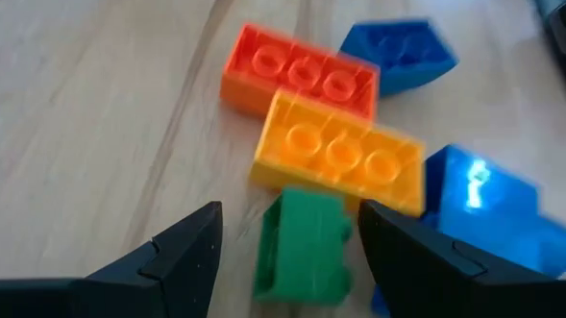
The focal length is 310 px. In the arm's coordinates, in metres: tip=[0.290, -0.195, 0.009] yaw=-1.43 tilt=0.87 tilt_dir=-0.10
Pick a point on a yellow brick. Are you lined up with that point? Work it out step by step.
Yellow brick: at (339, 159)
Spot straight below the gripper: (289, 210)
Gap right in the image ~ 0.017 m
Gap up in the image ~ 0.019 m
Image right, in the arm's axes = (cos(yaw), sin(yaw)) = (cos(-1.43), sin(-1.43)) = (0.140, -0.990)
Image up, in the arm's axes = (-sin(yaw), cos(yaw)) = (0.990, 0.140)
Move = gap right * image right + gap up * image up = 0.017 * (0.140, -0.990) + 0.019 * (0.990, 0.140) = (0.021, -0.014) m
Target = tip + move = (0.290, -0.195) + (0.021, -0.014) = (0.311, -0.209) m
Distance to move = sqrt(0.021**2 + (-0.014)**2) = 0.025 m
Lined up (within 0.02 m)? 0.025 >= 0.02, so no
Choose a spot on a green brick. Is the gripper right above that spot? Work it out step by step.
Green brick: at (302, 246)
Spot straight below the gripper: (289, 210)
Gap right in the image ~ -0.003 m
Gap up in the image ~ -0.016 m
Image right, in the arm's axes = (cos(yaw), sin(yaw)) = (cos(-1.43), sin(-1.43)) = (0.140, -0.990)
Image up, in the arm's axes = (-sin(yaw), cos(yaw)) = (0.990, 0.140)
Move = gap right * image right + gap up * image up = -0.003 * (0.140, -0.990) + (-0.016) * (0.990, 0.140) = (-0.016, 0.001) m
Target = tip + move = (0.290, -0.195) + (-0.016, 0.001) = (0.274, -0.194) m
Distance to move = sqrt((-0.016)**2 + 0.001**2) = 0.016 m
Lined up (within 0.02 m)? 0.016 < 0.02, so yes
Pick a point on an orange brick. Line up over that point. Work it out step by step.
Orange brick: at (299, 73)
Spot straight below the gripper: (289, 210)
Gap right in the image ~ 0.004 m
Gap up in the image ~ 0.059 m
Image right, in the arm's axes = (cos(yaw), sin(yaw)) = (cos(-1.43), sin(-1.43)) = (0.140, -0.990)
Image up, in the arm's axes = (-sin(yaw), cos(yaw)) = (0.990, 0.140)
Move = gap right * image right + gap up * image up = 0.004 * (0.140, -0.990) + 0.059 * (0.990, 0.140) = (0.059, 0.004) m
Target = tip + move = (0.290, -0.195) + (0.059, 0.004) = (0.349, -0.191) m
Distance to move = sqrt(0.059**2 + 0.004**2) = 0.059 m
Lined up before the move (within 0.02 m)? 0.059 >= 0.02, so no
